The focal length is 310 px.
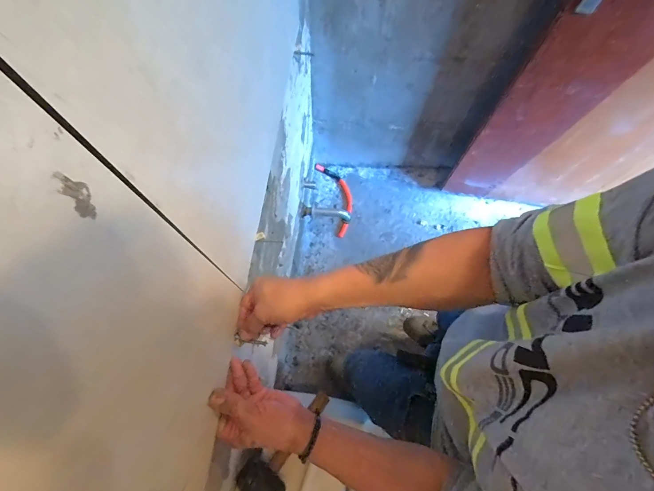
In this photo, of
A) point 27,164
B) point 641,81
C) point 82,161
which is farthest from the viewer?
point 641,81

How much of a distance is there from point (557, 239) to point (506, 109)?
95.6cm

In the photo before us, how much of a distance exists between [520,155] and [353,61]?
0.731 metres

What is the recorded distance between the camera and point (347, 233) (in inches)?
59.72

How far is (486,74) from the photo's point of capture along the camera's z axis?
113.0cm

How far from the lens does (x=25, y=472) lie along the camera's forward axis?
0.139 meters

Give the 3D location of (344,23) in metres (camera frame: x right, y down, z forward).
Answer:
(0.055, -0.683, 0.965)

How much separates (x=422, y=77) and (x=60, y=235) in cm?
125.3

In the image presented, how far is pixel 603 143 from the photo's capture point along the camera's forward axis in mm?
1110

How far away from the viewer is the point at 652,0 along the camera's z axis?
70.1cm

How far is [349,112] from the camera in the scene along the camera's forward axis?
1289 mm

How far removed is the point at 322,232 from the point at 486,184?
78.3 centimetres

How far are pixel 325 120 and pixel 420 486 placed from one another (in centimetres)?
124.7

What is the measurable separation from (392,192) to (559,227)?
1.342 meters

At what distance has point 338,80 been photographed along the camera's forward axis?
1.154 meters

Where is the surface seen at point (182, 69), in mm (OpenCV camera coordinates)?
(-348, -422, 753)

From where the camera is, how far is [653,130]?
1.043m

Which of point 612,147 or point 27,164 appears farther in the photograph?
point 612,147

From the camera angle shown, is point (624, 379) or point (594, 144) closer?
point (624, 379)

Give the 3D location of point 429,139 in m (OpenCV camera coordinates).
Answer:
(0.462, -0.480, 1.414)

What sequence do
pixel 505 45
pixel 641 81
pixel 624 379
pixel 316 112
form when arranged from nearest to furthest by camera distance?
1. pixel 624 379
2. pixel 641 81
3. pixel 505 45
4. pixel 316 112

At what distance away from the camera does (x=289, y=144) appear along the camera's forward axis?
0.823 metres

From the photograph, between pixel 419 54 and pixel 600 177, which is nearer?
pixel 419 54
